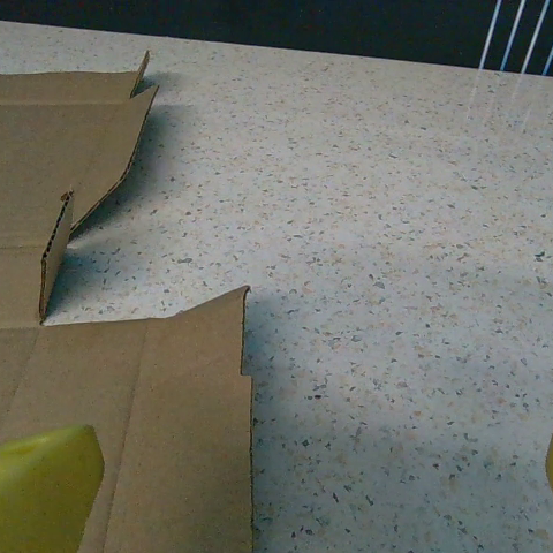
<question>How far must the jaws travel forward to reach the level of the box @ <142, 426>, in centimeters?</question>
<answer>About 6.3 cm.</answer>
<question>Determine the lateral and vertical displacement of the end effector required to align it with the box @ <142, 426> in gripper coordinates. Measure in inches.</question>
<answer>Left 2.7 in; down 2.2 in.</answer>
